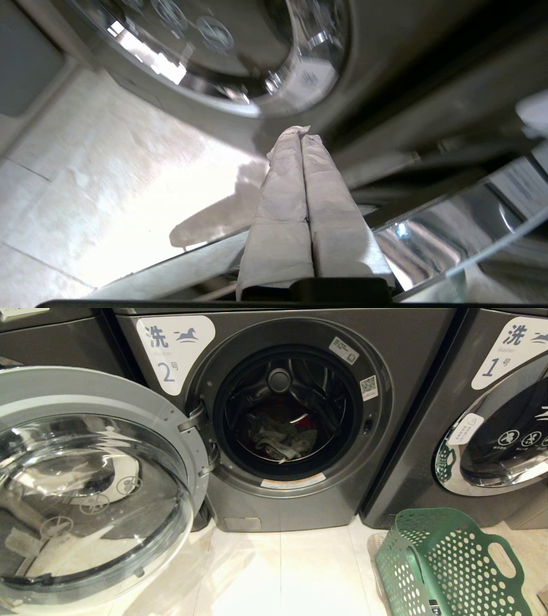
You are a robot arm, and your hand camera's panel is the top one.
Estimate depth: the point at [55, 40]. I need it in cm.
75.0 cm

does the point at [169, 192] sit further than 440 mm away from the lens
Yes

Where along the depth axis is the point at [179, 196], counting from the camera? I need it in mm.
893 mm

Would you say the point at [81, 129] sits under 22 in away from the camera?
No

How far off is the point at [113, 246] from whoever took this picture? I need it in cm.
84.4 cm

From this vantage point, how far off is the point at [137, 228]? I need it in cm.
86.1 cm

